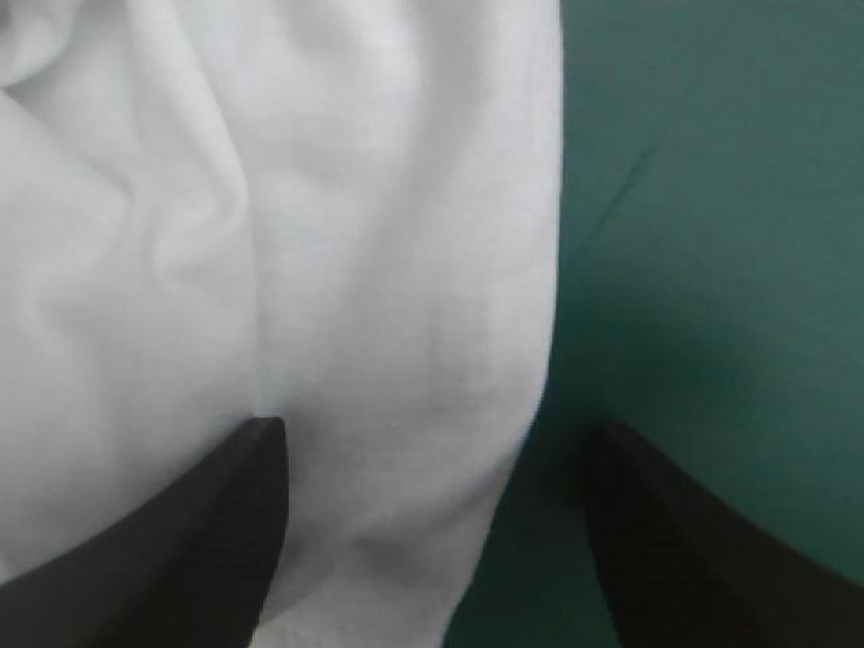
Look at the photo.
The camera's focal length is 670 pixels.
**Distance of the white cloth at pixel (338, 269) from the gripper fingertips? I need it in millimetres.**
About 41 millimetres from the white cloth at pixel (338, 269).

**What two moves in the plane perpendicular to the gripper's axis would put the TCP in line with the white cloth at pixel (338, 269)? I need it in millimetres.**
To center the white cloth at pixel (338, 269) on the tool axis, the gripper moves 18 millimetres to the left and 35 millimetres up.

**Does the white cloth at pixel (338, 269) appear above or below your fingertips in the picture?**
In the picture, the white cloth at pixel (338, 269) is above the fingertips.

